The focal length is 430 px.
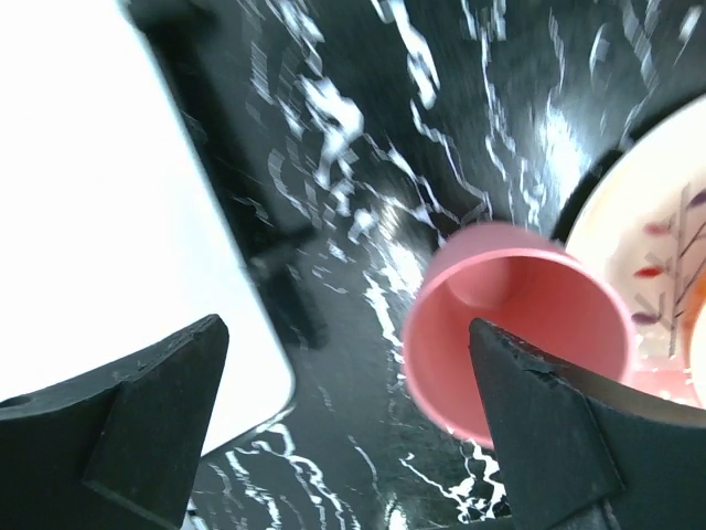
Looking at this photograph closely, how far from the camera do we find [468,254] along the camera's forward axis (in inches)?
6.00

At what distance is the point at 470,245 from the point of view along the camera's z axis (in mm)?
174

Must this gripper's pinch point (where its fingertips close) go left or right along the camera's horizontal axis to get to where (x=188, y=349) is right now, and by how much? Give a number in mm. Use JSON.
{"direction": "left", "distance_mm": 42}

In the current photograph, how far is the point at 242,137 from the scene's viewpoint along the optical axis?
25.6cm

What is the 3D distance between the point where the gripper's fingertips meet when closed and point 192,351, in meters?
0.054

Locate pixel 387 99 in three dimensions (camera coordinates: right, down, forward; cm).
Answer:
(1.8, -9.2, 23.3)

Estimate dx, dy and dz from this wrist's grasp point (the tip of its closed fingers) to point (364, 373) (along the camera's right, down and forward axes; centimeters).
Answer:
(0.9, 5.0, 13.7)

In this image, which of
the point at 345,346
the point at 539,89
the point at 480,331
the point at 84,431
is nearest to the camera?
the point at 84,431

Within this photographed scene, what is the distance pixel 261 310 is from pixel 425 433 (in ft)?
0.459

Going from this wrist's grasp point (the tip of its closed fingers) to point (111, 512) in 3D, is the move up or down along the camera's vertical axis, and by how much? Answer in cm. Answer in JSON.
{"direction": "down", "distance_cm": 2.5}

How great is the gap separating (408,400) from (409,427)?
22 mm

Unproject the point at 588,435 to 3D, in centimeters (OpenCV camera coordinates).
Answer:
(4.2, 3.0, 7.6)

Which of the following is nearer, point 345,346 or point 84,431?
point 84,431

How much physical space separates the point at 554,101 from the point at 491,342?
0.153 metres

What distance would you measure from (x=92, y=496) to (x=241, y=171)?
215 mm

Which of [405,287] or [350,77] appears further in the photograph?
[405,287]

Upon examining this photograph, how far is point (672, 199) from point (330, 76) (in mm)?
188

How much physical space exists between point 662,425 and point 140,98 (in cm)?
25.4

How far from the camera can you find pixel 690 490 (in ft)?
0.187

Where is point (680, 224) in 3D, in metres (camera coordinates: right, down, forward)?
(0.165, -0.022, 0.215)

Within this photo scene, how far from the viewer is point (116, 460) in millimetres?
78

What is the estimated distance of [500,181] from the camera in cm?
23.4

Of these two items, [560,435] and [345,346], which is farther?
[345,346]

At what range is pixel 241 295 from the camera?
243 mm

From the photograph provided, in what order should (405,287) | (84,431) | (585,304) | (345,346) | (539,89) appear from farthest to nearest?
(345,346), (405,287), (539,89), (585,304), (84,431)

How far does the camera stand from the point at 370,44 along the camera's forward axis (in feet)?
0.744

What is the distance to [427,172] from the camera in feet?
0.788
